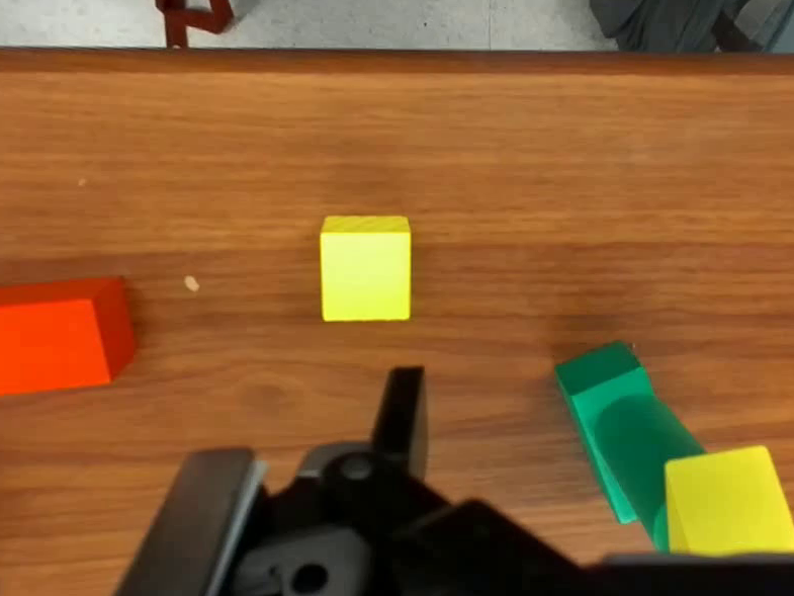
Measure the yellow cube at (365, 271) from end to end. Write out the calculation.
Physical size ≈ 3.5 cm
Endpoints: (365, 217), (365, 320)
Size in pixels = 320 - 217 = 103 px
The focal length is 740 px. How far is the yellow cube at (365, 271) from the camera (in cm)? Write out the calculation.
Depth = focal length * physical size / size in pixels = 740 * 3.5 / 103 = 25.1 cm
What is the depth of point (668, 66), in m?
0.270
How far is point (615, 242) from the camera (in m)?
0.284
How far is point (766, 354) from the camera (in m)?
0.308
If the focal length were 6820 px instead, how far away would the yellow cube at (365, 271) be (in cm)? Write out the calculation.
Depth = focal length * physical size / size in pixels = 6820 * 3.5 / 103 = 231.7 cm
